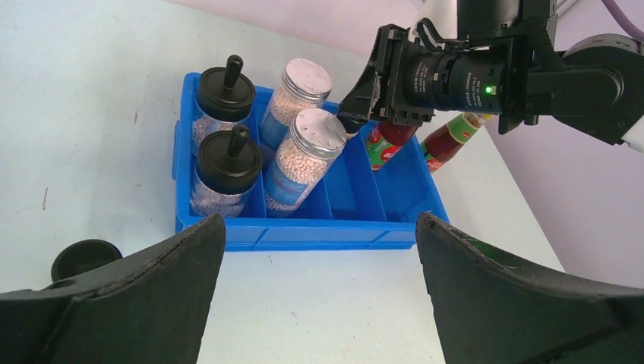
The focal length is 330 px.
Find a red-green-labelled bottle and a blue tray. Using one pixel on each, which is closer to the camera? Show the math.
Red-green-labelled bottle: pixel (389, 136), depth ≈ 47.1 cm
Blue tray: pixel (325, 230), depth ≈ 37.7 cm
Comparison: 37.7 < 47.1
Closer: blue tray
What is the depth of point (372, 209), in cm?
45.8
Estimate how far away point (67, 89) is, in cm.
39.5
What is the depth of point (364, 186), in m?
0.479
